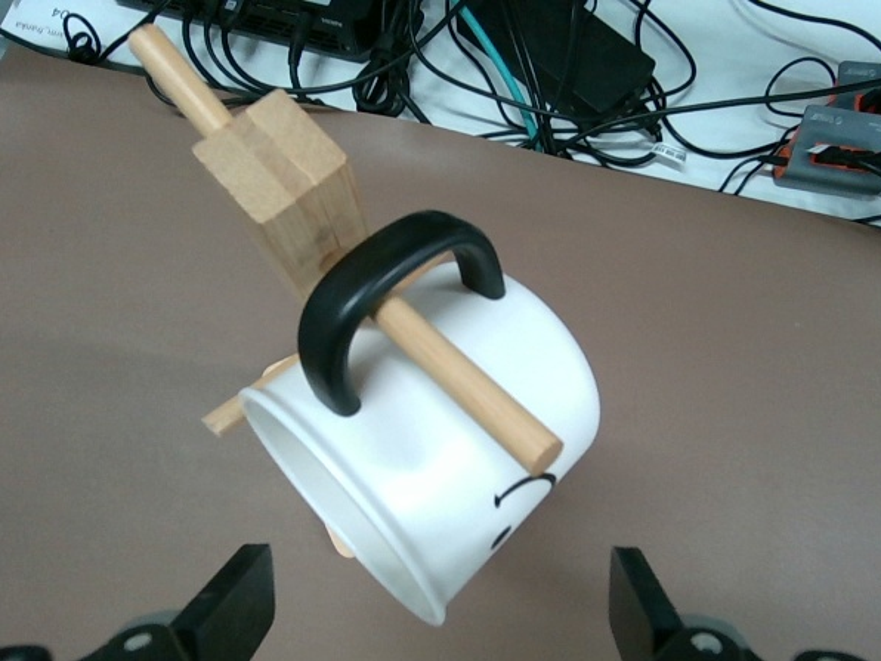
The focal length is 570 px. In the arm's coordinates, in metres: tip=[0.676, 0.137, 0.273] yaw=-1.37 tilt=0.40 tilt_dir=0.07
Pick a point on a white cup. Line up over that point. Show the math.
White cup: at (405, 476)
Going straight down, the gripper lands at: (441, 577)
Gap right in the image ≈ -0.009 m
Gap up in the image ≈ 0.026 m
Image right, in the arm's axes = (cos(yaw), sin(yaw)) = (cos(-1.37), sin(-1.37)) = (0.199, -0.980)
Image up, in the arm's axes = (-sin(yaw), cos(yaw)) = (0.980, 0.199)
Move = gap right × image right + gap up × image up = -0.009 × (0.199, -0.980) + 0.026 × (0.980, 0.199) = (0.024, 0.014) m
Goal = tip + move = (0.676, 0.137) + (0.024, 0.014) = (0.700, 0.151) m
Length of the move = √(0.024² + 0.014²) = 0.028 m
Lined up before moving (within 0.02 m)? 0.028 ≥ 0.02, so no
